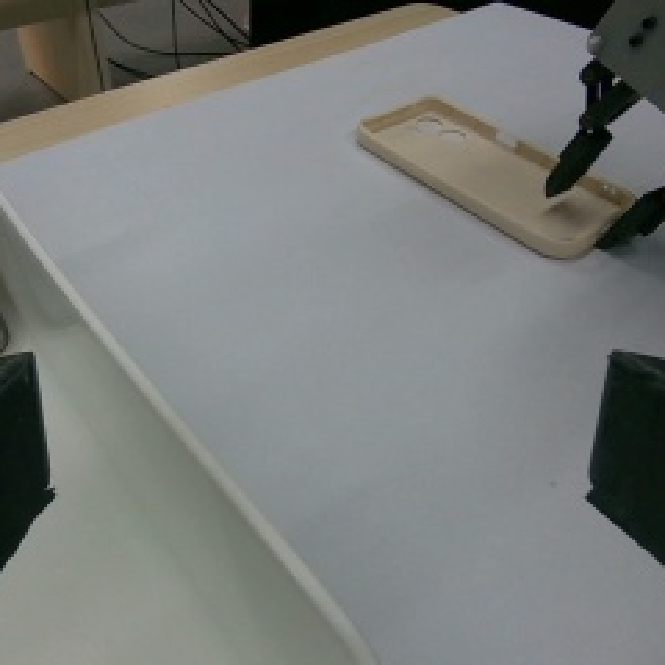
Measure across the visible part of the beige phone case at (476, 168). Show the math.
Actual size ≈ 16.9 cm
Edge pixels: (372, 117), (603, 232)
Apparent size = √((603 − 372)² + (232 − 117)²) = 258 px
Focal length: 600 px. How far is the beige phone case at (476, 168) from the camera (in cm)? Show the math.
Depth = focal length × actual size ÷ apparent size = 600 × 16.9 ÷ 258 = 39.3 cm
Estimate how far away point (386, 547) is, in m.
0.207
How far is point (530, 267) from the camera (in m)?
0.318
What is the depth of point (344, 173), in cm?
38.0
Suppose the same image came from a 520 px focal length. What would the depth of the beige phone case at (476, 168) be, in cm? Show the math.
Depth = focal length × actual size ÷ apparent size = 520 × 16.9 ÷ 258 = 34.1 cm
